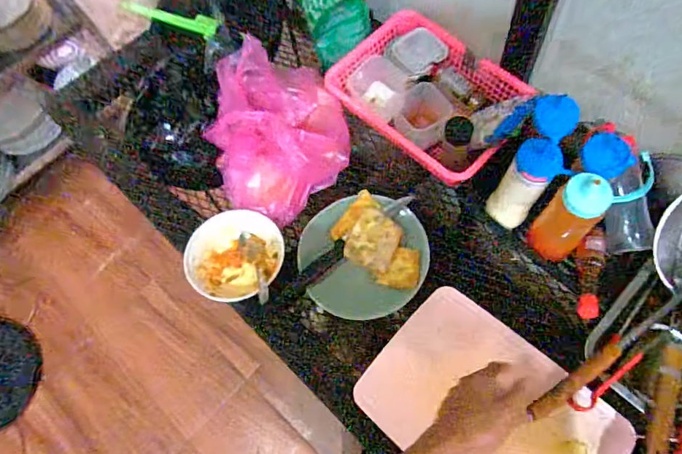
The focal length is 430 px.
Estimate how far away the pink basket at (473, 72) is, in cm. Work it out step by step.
Edge pixels: (351, 50), (498, 148)
Physical size ~ 30.4 cm
Apparent size = sqrt((498 - 351)**2 + (148 - 50)**2) = 177 px
Distance = focal length * physical size / apparent size = 430 * 30.4 / 177 = 73.9 cm
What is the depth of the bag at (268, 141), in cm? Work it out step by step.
Edge pixels: (259, 39), (259, 212)
Physical size ~ 27.4 cm
Apparent size = 212 - 39 = 173 px
Distance = focal length * physical size / apparent size = 430 * 27.4 / 173 = 68.1 cm
